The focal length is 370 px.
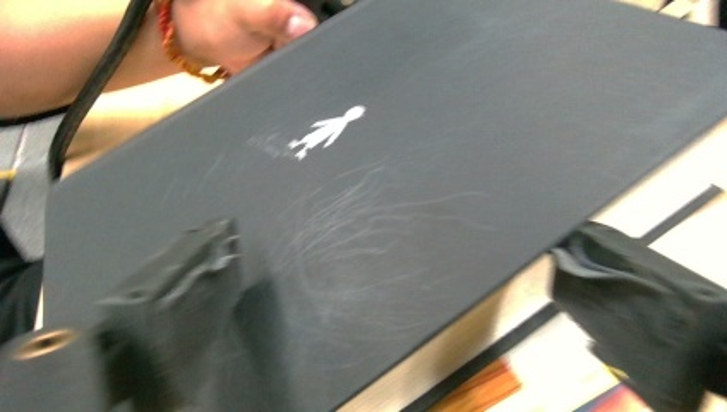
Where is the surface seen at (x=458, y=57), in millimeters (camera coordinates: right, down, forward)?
(38, -59, 149)

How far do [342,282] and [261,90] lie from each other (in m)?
0.107

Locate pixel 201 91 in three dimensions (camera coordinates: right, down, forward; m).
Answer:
(-0.166, -0.118, 0.382)

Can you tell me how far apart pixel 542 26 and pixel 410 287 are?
0.395 feet

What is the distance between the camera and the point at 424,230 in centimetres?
10.9

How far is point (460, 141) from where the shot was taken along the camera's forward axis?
0.409 ft

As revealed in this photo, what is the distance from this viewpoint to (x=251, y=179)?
0.118m

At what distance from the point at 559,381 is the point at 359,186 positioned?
0.156 metres

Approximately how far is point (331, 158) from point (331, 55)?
2.72 inches

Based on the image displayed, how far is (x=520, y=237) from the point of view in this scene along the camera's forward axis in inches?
3.47

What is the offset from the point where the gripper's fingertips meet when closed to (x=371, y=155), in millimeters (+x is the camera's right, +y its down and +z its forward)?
(-6, -23, 9)

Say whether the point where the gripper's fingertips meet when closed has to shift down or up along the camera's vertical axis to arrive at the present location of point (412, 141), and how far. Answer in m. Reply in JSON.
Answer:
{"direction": "up", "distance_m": 0.027}

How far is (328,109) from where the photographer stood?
0.477ft

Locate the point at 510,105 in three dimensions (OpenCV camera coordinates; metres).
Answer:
(0.051, -0.035, 0.129)

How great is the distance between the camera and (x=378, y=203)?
11.3cm

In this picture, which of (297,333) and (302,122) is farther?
(302,122)

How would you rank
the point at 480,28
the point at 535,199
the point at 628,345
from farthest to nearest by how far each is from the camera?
the point at 480,28 > the point at 535,199 > the point at 628,345

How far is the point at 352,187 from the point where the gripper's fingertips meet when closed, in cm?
1.8

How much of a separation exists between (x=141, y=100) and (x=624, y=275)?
429 millimetres

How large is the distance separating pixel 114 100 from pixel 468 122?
39.1 centimetres

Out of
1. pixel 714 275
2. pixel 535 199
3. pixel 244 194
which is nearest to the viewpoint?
pixel 535 199

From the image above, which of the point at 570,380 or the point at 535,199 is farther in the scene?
the point at 570,380

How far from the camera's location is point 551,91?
0.419ft

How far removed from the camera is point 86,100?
0.916ft

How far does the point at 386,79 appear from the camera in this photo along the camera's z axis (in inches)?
5.90

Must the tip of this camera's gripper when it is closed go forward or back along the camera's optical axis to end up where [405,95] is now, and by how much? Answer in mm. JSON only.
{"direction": "forward", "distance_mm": 28}

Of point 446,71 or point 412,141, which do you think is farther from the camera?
point 446,71
